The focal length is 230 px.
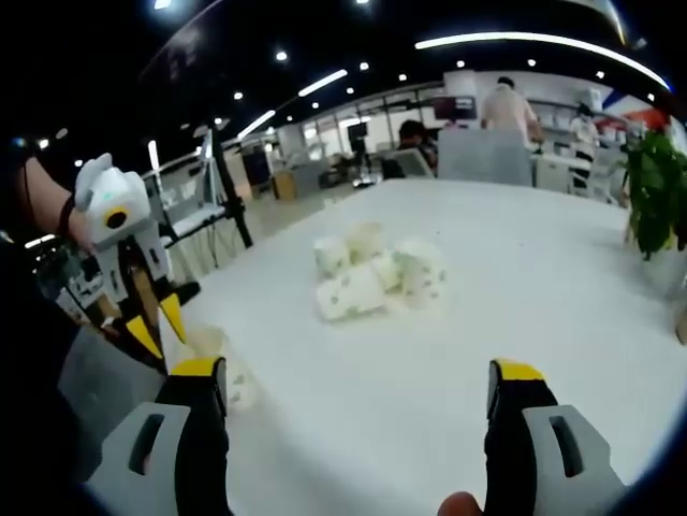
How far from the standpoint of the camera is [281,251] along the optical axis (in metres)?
0.59

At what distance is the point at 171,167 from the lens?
13.173 ft

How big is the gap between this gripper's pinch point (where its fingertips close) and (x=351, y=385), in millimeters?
120

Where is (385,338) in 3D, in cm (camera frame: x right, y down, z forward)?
(3.8, 9.5, 27.0)

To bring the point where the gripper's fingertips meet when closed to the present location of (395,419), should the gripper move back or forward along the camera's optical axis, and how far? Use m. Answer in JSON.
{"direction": "forward", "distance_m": 0.046}

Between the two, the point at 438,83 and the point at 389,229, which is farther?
the point at 438,83

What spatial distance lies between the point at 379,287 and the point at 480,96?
5142 millimetres

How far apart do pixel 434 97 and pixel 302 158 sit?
3846 millimetres

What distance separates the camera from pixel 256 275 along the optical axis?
0.49 m

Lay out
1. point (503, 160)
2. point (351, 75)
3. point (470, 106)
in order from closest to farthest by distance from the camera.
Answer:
1. point (503, 160)
2. point (470, 106)
3. point (351, 75)

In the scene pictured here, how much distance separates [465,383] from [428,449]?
0.08 metres

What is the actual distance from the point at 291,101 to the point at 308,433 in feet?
19.86

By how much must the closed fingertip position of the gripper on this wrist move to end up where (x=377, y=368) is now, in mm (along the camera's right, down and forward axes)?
(13, 63, 105)

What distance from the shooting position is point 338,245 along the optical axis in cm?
34.9

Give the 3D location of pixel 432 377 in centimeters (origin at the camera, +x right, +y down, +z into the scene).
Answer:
(8.0, 12.1, 20.6)

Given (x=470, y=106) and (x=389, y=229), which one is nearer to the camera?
(x=389, y=229)

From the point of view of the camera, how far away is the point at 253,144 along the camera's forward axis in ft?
16.86

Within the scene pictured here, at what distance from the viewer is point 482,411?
15.5 cm

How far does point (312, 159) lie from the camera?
207.03 inches

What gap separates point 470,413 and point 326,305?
0.704 ft

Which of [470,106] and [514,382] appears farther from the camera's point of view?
[470,106]

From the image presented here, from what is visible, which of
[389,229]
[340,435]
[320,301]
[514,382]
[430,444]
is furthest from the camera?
[389,229]

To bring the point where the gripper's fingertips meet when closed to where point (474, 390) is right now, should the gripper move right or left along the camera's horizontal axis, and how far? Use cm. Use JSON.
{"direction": "right", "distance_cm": 10.7}

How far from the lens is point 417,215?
2.049 ft

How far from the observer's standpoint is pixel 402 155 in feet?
6.11

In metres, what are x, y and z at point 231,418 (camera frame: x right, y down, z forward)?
(-0.143, 0.181, 0.187)

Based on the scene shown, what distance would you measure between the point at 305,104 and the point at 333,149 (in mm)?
1588
